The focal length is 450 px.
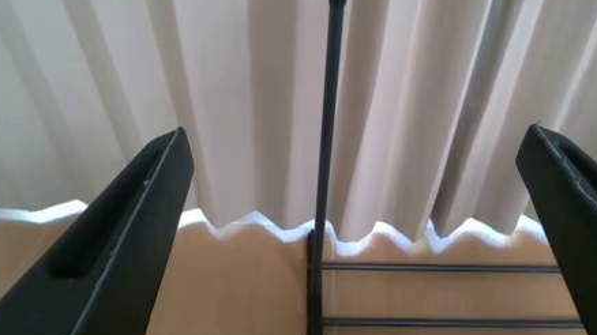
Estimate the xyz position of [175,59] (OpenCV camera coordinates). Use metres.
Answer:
(-0.267, -0.237, 0.989)

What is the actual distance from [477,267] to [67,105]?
1.157 m

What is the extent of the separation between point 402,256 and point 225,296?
510mm

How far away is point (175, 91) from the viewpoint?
1.053m

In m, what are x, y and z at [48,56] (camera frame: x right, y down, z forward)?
(-0.551, -0.246, 1.017)

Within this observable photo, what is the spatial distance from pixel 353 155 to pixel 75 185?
2.615ft

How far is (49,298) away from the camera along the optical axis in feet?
0.424

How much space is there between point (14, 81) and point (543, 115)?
123.4cm

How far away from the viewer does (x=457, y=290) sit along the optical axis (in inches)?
47.00

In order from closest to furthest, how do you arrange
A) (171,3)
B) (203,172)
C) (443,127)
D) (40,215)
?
(171,3) → (443,127) → (203,172) → (40,215)

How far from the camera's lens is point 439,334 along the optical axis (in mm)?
1101

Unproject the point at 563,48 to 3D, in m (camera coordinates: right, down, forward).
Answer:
(0.569, -0.257, 0.922)

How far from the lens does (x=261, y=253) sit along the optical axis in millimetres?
1294

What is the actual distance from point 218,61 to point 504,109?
2.236ft

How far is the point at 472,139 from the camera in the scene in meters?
1.040

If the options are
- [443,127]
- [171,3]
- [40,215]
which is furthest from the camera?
[40,215]

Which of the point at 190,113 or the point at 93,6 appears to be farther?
the point at 190,113

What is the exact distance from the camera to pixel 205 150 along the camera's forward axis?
3.752 feet

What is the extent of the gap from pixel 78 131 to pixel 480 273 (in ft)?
3.746

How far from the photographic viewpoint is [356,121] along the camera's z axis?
1.043 metres

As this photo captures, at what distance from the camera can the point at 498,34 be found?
0.900 m

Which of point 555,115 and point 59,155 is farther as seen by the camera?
point 59,155

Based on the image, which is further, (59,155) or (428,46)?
(59,155)
